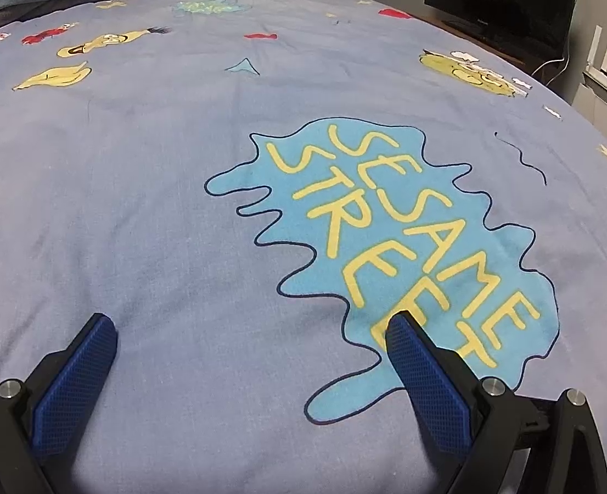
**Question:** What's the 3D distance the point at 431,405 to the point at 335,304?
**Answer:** 48mm

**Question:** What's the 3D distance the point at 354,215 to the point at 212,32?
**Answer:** 339mm

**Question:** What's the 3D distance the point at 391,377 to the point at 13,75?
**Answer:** 489mm

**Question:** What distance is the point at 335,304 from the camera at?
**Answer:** 114mm

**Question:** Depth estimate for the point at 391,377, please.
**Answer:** 98mm

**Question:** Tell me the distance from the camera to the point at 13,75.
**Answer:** 263mm

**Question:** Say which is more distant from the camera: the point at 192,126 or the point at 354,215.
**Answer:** the point at 192,126

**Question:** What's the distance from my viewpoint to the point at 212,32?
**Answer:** 339mm

